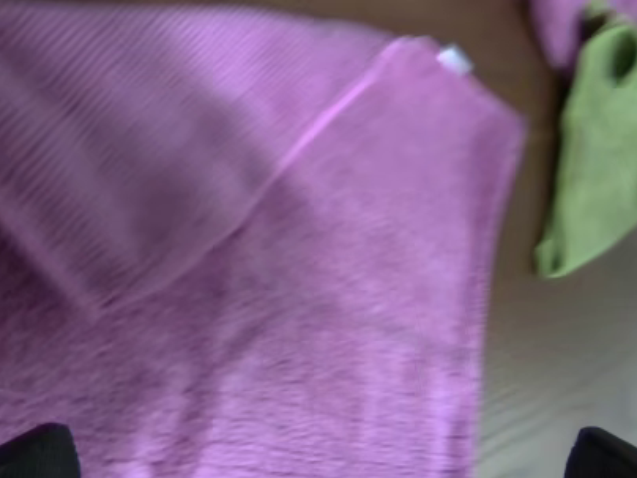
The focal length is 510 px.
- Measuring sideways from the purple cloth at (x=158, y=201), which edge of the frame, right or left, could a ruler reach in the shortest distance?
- Left.
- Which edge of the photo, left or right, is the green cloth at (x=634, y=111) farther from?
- Left.
